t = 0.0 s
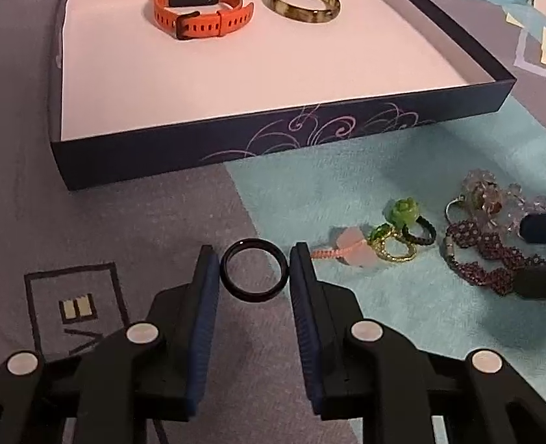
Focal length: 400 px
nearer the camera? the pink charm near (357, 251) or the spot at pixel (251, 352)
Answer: the spot at pixel (251, 352)
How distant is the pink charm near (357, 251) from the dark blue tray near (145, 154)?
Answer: 10.1 cm
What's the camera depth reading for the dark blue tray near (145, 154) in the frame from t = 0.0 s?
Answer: 16.8 cm
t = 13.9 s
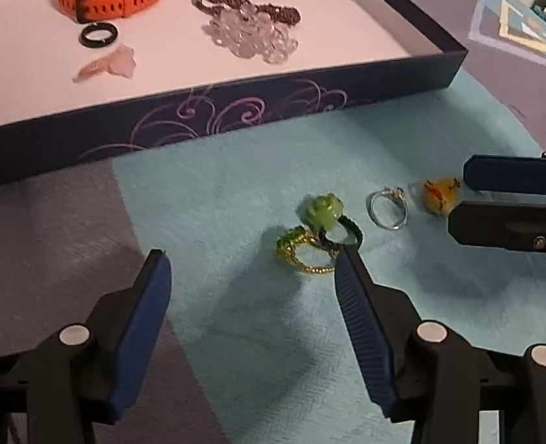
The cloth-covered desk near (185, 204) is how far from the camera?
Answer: 15.4 cm
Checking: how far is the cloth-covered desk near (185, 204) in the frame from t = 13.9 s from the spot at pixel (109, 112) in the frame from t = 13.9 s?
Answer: 4.6 cm
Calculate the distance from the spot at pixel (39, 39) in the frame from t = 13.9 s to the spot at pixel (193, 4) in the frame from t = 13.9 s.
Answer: 10.4 cm
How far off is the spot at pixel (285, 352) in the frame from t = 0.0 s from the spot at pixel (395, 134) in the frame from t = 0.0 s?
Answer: 14.5 cm
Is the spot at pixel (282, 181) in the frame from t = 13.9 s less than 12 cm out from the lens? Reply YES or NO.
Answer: NO
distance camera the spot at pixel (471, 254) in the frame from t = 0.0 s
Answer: 18.7 cm
